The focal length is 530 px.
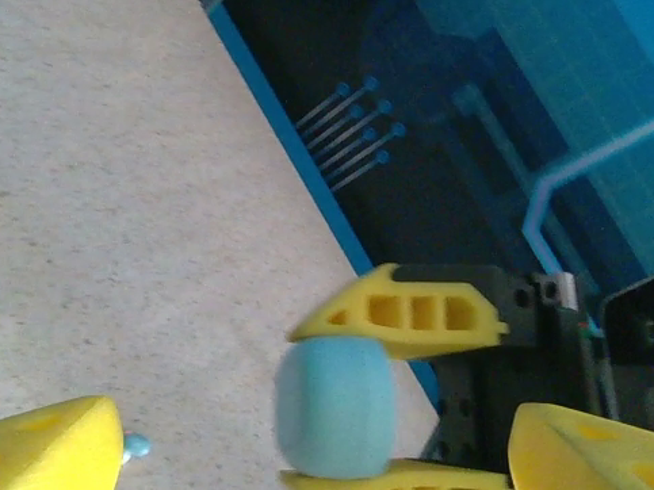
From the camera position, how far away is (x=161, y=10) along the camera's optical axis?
2.141 ft

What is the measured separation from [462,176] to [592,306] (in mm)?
222

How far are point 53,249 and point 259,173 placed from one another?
297mm

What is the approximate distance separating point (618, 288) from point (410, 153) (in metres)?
0.300

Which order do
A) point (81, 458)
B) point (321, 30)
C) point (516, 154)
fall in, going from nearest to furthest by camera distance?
point (81, 458) → point (516, 154) → point (321, 30)

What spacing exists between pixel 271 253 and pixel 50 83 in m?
0.279

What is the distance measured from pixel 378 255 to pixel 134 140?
0.385 meters

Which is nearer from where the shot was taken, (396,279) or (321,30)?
(396,279)

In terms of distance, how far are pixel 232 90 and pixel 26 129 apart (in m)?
0.311

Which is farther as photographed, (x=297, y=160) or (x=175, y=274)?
(x=297, y=160)

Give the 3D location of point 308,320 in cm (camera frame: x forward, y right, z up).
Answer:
(16.9, -0.6, -2.4)

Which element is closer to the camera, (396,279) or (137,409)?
(396,279)

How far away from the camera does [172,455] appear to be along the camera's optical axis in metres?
0.397

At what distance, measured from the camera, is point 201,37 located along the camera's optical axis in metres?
0.691

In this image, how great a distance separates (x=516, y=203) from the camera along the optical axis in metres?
0.661

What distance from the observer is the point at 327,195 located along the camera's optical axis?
76.9 centimetres

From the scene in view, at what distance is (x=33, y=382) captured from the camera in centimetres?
34.4

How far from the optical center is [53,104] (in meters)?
0.458

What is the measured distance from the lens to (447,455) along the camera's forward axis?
210 mm

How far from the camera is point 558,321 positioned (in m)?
0.173

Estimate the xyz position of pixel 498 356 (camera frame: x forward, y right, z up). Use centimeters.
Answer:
(19.6, 6.3, -4.1)

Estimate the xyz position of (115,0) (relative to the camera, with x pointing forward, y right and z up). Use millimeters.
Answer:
(591, -244, 283)

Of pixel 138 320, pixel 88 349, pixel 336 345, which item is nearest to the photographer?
pixel 336 345
